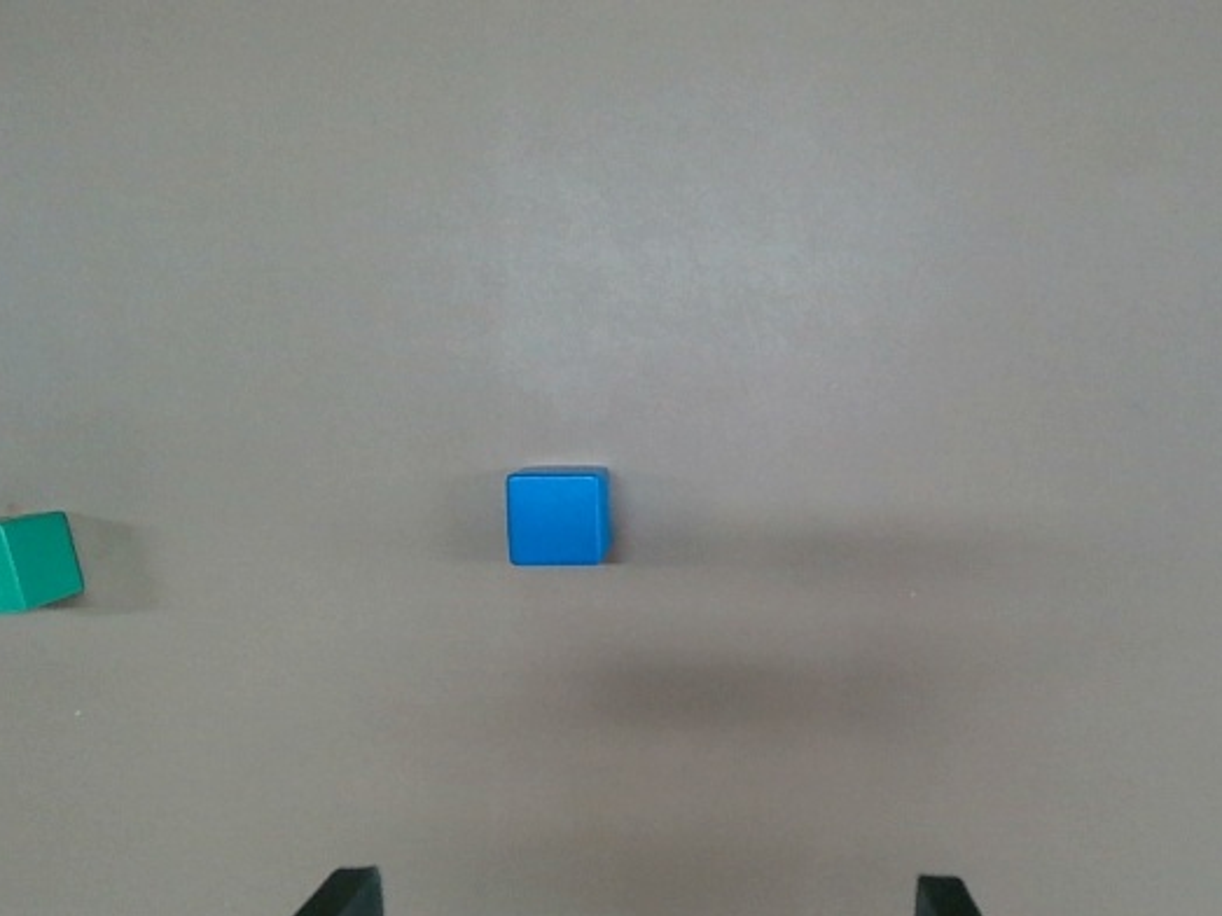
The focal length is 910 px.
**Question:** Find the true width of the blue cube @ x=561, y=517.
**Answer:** about 55 mm

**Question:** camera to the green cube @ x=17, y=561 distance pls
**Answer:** about 493 mm

